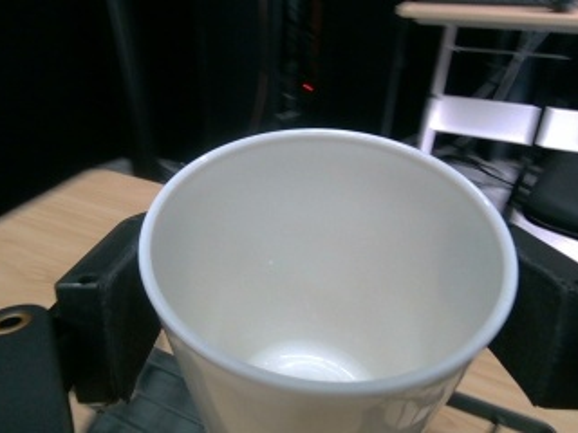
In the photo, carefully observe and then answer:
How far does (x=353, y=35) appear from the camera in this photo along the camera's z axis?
172.4 centimetres

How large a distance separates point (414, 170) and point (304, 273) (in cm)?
6.0

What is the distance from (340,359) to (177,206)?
0.100 meters

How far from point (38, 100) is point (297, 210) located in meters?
1.223

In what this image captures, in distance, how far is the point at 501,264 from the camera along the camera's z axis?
74mm

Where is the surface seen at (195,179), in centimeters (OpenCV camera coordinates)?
(-2.2, -0.9, 9.1)

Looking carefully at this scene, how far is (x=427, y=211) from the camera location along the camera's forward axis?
3.86 inches

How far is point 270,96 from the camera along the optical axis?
1428 millimetres

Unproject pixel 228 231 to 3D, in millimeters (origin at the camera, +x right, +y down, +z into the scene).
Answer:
(-18, 4, 113)

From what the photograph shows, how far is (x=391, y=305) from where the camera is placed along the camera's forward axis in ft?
0.416

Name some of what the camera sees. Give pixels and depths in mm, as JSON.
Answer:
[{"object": "empty cup", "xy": [327, 289], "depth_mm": 144}]

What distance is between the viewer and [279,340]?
0.156 meters

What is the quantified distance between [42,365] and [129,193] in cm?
50.4

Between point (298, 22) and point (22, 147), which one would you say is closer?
point (22, 147)

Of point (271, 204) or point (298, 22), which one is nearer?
point (271, 204)

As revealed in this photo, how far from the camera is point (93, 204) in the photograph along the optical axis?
0.494 meters

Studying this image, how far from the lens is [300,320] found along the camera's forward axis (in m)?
0.154

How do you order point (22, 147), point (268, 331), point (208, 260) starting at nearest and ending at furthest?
point (208, 260) → point (268, 331) → point (22, 147)
